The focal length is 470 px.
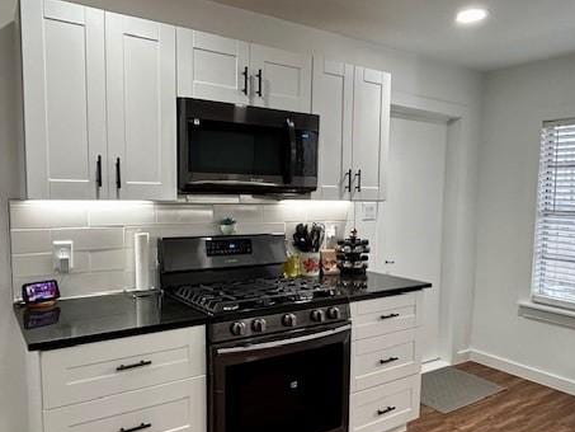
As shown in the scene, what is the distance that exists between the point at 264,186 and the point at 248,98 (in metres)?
0.47

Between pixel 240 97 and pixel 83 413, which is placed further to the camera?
pixel 240 97

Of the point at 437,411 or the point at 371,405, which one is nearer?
the point at 371,405

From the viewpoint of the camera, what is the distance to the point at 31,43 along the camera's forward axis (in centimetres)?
192

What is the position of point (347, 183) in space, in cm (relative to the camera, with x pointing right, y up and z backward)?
(37, 20, -301)

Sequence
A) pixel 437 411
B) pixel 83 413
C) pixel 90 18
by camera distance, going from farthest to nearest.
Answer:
pixel 437 411 > pixel 90 18 > pixel 83 413

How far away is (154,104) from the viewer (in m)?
2.24

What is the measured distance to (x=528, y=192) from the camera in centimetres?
404

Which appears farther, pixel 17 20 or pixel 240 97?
pixel 240 97

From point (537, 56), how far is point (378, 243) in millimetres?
1892

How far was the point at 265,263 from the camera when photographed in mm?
2910

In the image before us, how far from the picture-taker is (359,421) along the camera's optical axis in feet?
8.73

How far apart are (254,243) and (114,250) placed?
84 centimetres

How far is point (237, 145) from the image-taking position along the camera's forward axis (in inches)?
98.2

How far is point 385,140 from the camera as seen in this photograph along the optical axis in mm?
3208

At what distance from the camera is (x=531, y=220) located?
4022mm

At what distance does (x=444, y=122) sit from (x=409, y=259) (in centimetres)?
125

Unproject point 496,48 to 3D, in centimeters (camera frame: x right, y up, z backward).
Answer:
(153, 122, -363)

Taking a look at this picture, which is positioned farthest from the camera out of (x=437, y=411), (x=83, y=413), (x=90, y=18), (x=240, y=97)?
(x=437, y=411)

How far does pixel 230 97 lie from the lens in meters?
2.48

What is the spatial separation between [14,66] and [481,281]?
3.98 m

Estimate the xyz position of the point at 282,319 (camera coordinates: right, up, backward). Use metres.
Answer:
(-0.03, -0.50, -2.23)

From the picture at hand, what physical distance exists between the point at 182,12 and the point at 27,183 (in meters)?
1.32
